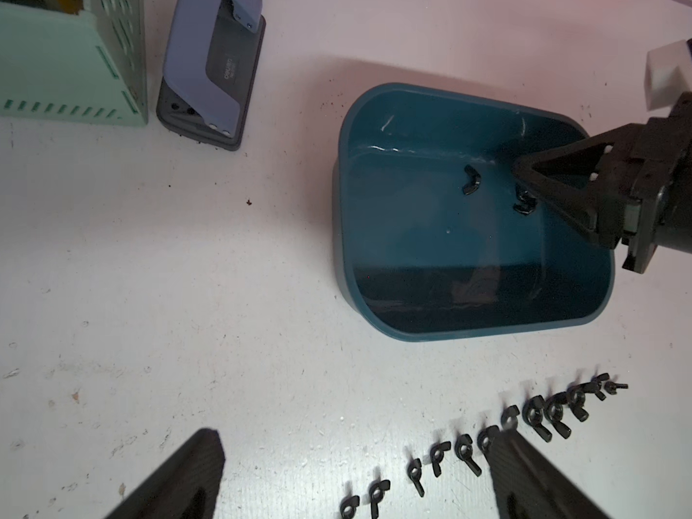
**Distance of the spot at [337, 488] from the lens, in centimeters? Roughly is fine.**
24 centimeters

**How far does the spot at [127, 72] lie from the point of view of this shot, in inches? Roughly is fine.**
8 inches

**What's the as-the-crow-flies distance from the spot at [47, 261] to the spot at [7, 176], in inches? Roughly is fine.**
2 inches

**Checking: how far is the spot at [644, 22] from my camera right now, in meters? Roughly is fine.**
0.44 meters

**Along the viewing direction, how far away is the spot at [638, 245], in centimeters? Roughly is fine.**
20 centimeters

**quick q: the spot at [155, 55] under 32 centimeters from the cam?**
Yes

